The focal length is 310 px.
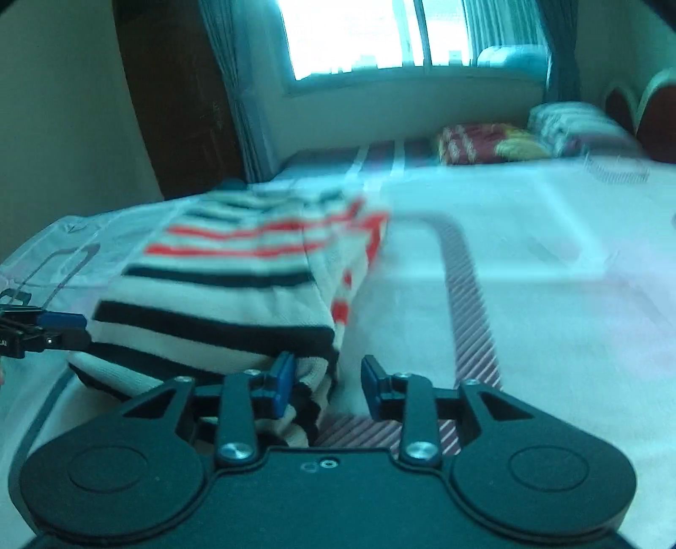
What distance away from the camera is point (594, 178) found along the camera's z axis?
34.3cm

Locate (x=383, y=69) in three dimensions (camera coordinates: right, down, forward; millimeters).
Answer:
(282, -1257, 1480)

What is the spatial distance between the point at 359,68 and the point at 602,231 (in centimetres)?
174.4

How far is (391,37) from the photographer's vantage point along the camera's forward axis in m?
1.43

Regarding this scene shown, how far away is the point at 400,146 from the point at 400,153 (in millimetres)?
145

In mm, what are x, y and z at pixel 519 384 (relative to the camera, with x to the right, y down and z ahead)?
(110, 57, 158)

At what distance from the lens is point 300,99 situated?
1.64m

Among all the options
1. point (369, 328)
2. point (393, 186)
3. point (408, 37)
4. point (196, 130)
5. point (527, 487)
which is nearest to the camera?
point (527, 487)

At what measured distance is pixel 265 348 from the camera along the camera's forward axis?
149 millimetres

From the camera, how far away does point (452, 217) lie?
1.075ft

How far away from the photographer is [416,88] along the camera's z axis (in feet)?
4.94

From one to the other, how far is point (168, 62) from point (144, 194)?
1019 mm

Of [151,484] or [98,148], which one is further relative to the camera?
[98,148]

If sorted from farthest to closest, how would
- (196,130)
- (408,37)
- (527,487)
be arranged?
1. (196,130)
2. (408,37)
3. (527,487)

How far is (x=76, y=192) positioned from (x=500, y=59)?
297.7 centimetres

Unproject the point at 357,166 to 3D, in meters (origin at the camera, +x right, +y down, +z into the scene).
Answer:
(0.110, -0.573, 1.408)

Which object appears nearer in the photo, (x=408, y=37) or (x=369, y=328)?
(x=369, y=328)

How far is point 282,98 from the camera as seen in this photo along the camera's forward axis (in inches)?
64.50

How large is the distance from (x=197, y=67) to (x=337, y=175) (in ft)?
4.27

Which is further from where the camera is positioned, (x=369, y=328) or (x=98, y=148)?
(x=98, y=148)

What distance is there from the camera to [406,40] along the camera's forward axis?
1423 mm

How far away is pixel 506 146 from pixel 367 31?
1148mm

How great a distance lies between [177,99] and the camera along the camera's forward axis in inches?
65.27
